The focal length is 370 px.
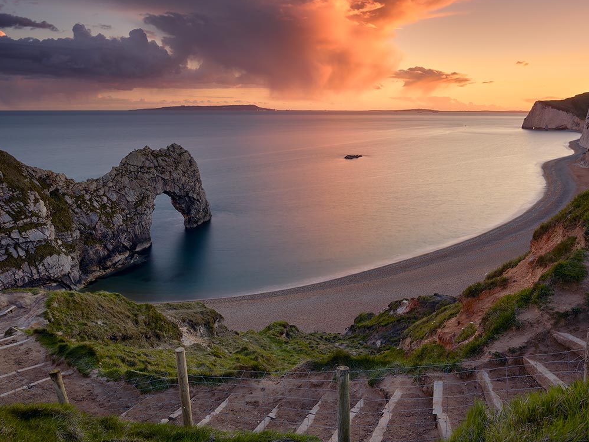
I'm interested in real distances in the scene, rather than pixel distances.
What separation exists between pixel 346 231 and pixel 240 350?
38714 mm

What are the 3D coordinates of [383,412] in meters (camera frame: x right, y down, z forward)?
(1.96, 4.13, 8.08)

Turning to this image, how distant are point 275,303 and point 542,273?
25.1 m

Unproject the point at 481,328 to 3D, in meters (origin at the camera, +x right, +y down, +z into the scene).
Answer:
(5.45, 3.11, 10.63)

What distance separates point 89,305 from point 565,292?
17.8 m

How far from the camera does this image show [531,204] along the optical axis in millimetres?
59254

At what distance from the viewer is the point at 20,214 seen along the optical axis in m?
33.8

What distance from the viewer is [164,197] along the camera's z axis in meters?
79.2

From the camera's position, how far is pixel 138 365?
12699mm

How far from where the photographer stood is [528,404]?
490 cm

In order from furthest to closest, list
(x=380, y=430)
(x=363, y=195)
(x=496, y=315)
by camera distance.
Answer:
(x=363, y=195), (x=496, y=315), (x=380, y=430)

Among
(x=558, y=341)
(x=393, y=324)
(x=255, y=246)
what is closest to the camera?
(x=558, y=341)

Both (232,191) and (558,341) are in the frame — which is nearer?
(558,341)

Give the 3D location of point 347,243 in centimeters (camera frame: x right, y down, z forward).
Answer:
(727, 307, 4988)

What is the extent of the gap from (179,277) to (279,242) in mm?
14723

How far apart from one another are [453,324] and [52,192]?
40984 millimetres

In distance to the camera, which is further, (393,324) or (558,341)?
(393,324)

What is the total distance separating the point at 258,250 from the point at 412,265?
2009 centimetres

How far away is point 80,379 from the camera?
1197 centimetres

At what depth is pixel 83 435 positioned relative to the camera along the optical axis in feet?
21.6

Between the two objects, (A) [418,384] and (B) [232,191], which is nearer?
(A) [418,384]

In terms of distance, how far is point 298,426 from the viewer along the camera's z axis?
8.40 meters

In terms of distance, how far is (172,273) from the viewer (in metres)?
43.6
